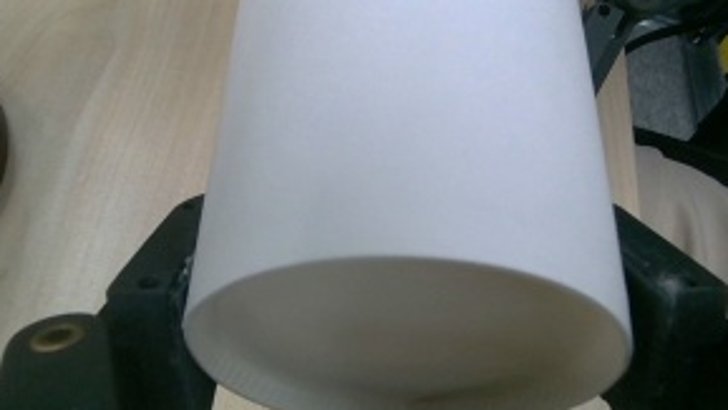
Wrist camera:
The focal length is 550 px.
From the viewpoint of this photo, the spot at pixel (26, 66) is 0.199 metres away.
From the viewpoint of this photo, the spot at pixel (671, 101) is 1.255 metres away.
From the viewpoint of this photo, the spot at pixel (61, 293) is 0.171 metres away.
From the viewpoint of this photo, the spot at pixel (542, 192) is 0.063 metres away.
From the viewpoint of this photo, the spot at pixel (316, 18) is 0.070 metres away.
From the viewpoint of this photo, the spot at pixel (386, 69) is 0.065 metres away.
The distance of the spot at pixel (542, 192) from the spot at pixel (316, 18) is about 0.036 metres.
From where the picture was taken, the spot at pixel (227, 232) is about 0.066 metres away.
